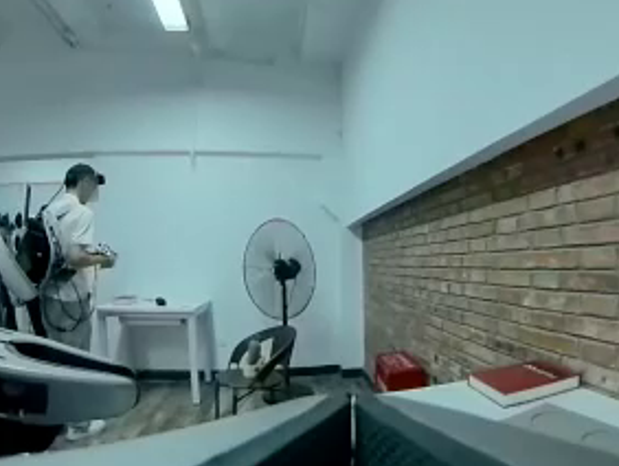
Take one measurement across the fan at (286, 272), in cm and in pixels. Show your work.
Physical size ≈ 54.5 cm
Endpoints: (244, 272), (314, 272)
Apparent size = 314 - 244 = 70 px
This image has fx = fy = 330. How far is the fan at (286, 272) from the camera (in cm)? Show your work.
Distance from the camera = focal length · physical size / apparent size = 330 · 54.5 / 70 = 256.9 cm
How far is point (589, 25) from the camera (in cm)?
53.7
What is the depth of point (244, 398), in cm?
204.2
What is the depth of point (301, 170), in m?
2.968
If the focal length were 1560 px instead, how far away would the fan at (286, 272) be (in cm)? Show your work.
Distance from the camera = focal length · physical size / apparent size = 1560 · 54.5 / 70 = 1214.6 cm
